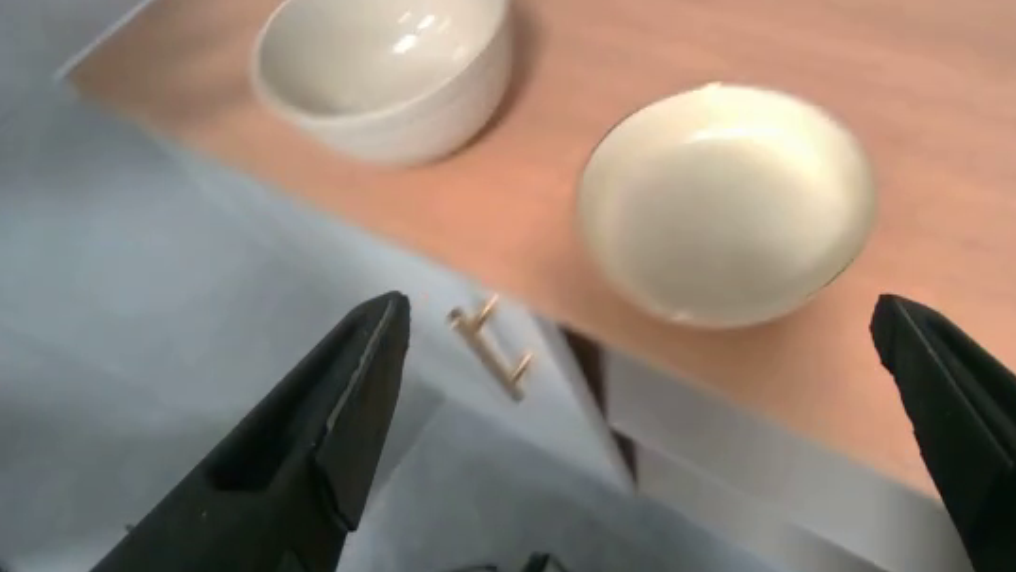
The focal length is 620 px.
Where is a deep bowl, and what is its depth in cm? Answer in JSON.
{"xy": [386, 65], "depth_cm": 38.8}
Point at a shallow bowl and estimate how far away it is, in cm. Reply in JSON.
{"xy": [726, 201], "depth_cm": 29.9}
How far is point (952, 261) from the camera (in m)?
0.270
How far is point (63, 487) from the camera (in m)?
0.656
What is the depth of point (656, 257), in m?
0.289
